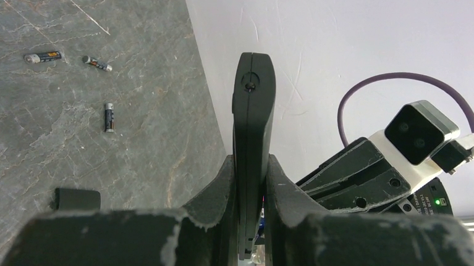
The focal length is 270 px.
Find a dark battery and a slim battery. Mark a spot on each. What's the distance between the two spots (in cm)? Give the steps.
Dark battery: at (108, 107), depth ≈ 37.9 cm
Slim battery: at (88, 60), depth ≈ 35.2 cm
Gap across the image ≈ 6.2 cm
Depth gap = 37.9 − 35.2 = 2.7 cm
Distance = √(gap across the image² + depth gap²) = √(6.2² + 2.7²) = 6.8 cm
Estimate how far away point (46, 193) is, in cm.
27.9
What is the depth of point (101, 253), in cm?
3.1
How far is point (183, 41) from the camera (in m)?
0.656
